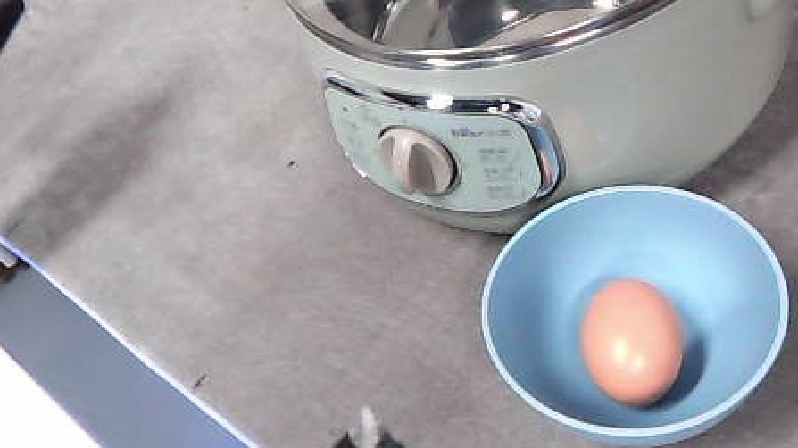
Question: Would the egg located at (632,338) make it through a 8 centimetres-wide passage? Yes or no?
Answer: Yes.

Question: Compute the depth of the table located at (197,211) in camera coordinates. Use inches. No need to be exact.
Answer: 20 inches.

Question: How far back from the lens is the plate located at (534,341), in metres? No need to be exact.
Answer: 0.37 metres.

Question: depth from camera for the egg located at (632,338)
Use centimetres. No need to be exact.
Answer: 34 centimetres.

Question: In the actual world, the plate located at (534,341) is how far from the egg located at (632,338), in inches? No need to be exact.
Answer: 2 inches.

